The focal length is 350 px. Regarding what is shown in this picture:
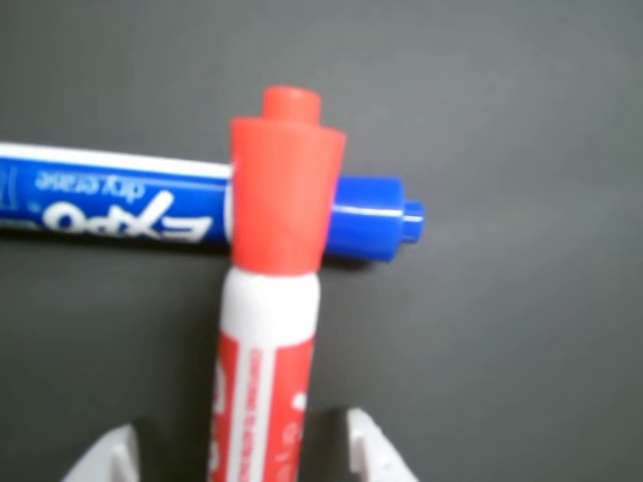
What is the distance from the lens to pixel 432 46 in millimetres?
80

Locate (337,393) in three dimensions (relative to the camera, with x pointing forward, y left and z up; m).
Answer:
(0.086, -0.004, -0.036)

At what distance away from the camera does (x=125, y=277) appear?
8.3 cm

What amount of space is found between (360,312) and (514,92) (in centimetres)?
6.3

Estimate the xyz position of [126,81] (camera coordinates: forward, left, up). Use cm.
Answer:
(8.0, 4.4, 3.8)

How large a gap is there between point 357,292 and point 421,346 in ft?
0.07

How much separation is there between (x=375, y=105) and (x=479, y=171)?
0.095 ft

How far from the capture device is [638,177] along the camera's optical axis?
0.270 feet

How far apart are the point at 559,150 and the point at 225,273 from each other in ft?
0.28

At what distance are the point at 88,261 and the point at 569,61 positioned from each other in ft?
0.40

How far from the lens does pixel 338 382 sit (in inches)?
3.38

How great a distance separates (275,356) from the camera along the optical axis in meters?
0.06

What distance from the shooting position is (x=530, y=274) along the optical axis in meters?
0.08

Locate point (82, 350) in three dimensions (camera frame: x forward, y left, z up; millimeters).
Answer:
(85, 57, -25)

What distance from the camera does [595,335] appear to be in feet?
0.28

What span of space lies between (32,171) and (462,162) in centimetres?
8.9

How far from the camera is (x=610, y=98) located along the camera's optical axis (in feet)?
0.27

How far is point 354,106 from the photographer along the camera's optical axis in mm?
81
